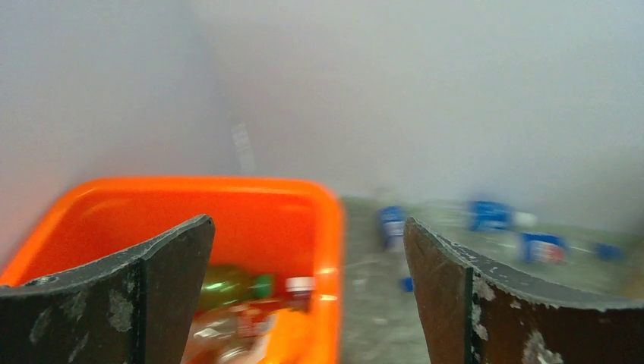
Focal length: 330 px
**Question:** how far away is the spot at (405, 336) from the camera in this shot
Options: 0.342m | 0.579m | 0.979m | 1.657m
**Answer:** 0.579m

**Question:** Estimate how far from the lens the spot at (367, 292) is.
Options: 0.633m | 0.386m
**Answer:** 0.633m

**Question:** How far off is the spot at (230, 162) from whoever took this picture?
Options: 1.190m | 0.708m | 0.422m | 1.998m
**Answer:** 0.708m

**Question:** What depth would a depth sensor at the camera report for the spot at (440, 85)?
Options: 0.523m | 1.006m
**Answer:** 0.523m

